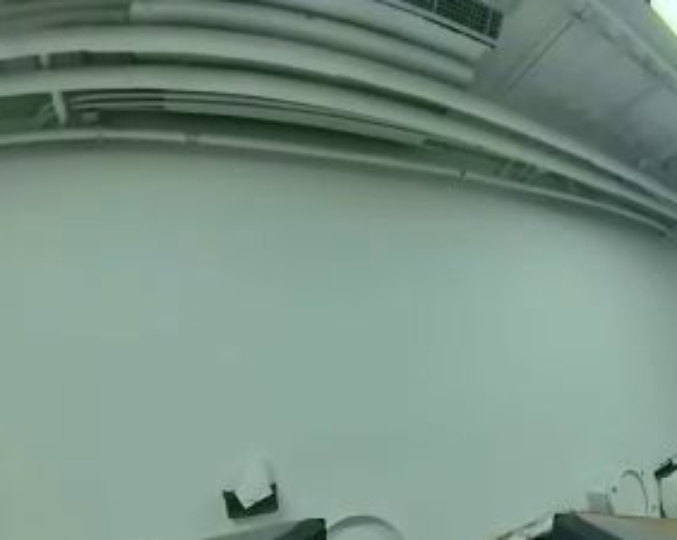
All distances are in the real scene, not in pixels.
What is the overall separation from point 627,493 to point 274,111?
98.49 inches

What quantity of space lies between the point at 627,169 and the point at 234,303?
2.461 metres

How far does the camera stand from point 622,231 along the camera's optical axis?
2474 mm

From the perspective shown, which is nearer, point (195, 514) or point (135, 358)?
point (195, 514)

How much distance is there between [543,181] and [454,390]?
1.597 meters

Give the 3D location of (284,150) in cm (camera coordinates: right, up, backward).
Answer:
(-25.5, 54.7, -171.6)

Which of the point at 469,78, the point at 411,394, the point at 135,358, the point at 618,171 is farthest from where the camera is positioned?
the point at 618,171

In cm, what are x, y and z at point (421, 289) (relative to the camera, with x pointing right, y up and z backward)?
(37.6, -8.3, -164.9)

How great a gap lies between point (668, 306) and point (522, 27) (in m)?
2.567

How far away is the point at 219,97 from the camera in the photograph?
1595mm

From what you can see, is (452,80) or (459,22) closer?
(459,22)

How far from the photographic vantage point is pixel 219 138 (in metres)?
1.638

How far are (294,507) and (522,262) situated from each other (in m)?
1.715

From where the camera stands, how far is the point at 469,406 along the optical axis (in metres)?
1.438

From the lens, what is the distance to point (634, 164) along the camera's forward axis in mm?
2114

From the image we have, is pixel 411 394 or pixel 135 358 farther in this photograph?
pixel 411 394

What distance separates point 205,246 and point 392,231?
0.825 metres

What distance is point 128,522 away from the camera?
0.994 metres

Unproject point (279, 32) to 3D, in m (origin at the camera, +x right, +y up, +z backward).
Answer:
(-0.257, 0.900, -1.349)

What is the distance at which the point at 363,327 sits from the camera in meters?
1.494

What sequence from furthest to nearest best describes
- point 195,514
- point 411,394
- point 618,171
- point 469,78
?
point 618,171
point 469,78
point 411,394
point 195,514

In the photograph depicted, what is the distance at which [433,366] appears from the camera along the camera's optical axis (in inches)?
58.58

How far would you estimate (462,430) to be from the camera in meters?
1.380
